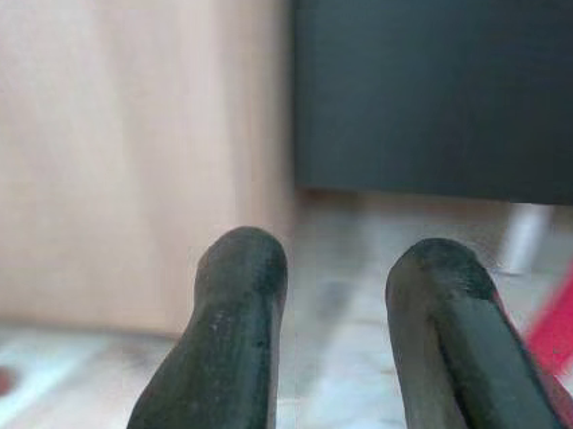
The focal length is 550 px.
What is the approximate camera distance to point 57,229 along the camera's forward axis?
634mm

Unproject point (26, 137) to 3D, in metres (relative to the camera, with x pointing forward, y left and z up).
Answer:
(0.554, 0.259, 0.075)

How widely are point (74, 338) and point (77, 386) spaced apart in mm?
90

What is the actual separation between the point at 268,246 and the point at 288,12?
1.799 ft

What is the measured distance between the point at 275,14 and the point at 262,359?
1.891ft

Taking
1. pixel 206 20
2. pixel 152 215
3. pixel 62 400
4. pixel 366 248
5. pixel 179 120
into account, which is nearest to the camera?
pixel 206 20

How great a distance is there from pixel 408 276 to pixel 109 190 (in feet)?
1.728

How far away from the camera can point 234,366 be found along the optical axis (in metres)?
0.062

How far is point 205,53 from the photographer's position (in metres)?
0.465

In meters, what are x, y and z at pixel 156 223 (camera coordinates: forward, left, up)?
(0.600, 0.141, -0.011)

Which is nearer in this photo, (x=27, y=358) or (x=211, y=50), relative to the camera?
(x=211, y=50)

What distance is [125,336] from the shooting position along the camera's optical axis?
2.700 ft

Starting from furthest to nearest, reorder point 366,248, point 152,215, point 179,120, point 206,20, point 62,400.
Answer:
point 366,248 > point 62,400 > point 152,215 > point 179,120 > point 206,20

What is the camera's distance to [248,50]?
0.506 m

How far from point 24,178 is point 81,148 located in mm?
88

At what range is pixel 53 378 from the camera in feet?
2.580

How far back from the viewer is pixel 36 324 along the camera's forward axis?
778 mm

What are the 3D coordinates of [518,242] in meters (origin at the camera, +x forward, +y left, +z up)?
(0.871, -0.372, -0.046)

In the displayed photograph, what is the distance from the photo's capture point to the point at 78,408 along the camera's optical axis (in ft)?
2.456

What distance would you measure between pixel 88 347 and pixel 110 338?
0.035 m

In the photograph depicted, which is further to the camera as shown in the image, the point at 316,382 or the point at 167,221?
the point at 316,382

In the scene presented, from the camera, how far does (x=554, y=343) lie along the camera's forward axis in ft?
1.257

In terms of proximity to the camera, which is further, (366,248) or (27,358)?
(366,248)
